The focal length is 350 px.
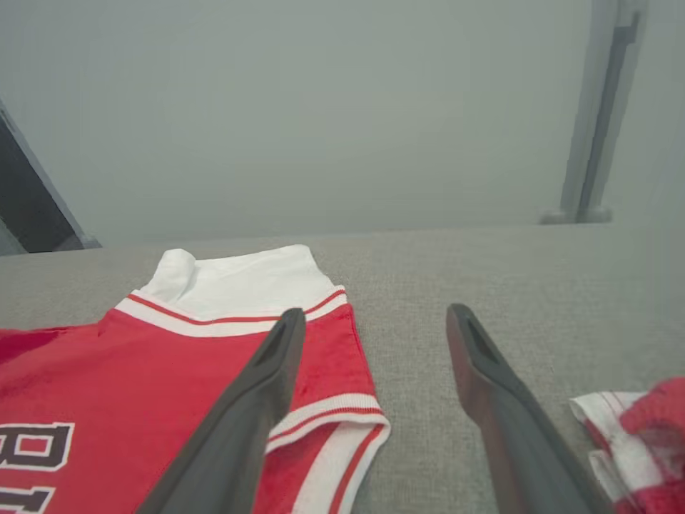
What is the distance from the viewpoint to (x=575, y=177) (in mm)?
489

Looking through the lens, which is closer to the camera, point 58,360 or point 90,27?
point 58,360

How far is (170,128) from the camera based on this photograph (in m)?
0.57

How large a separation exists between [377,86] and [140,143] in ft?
1.28

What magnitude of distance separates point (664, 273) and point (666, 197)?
0.39m

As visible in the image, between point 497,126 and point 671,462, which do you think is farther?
point 497,126

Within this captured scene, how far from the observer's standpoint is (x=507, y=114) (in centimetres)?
46.7

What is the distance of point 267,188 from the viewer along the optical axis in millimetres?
604

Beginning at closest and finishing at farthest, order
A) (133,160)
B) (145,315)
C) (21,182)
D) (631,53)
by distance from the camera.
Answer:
(145,315) < (631,53) < (133,160) < (21,182)

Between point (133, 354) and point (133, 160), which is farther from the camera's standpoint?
point (133, 160)

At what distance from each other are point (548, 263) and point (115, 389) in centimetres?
27.6

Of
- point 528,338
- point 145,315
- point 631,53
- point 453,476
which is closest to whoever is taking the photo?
point 453,476

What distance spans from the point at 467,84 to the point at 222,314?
1.410ft

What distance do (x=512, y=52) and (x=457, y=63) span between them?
0.07 meters

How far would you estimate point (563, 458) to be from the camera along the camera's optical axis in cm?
5.7

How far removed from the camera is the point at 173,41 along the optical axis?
0.49m

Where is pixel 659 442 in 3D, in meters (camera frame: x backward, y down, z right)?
(-0.103, 0.061, 0.104)

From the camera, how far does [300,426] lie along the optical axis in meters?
0.15

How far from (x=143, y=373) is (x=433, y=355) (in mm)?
159

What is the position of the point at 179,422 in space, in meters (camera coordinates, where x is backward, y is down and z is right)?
(-0.171, 0.078, -0.077)

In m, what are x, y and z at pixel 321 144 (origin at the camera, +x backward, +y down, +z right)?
(-0.545, -0.174, -0.031)

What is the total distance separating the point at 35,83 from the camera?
540 millimetres

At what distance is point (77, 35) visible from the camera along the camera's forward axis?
1.621ft
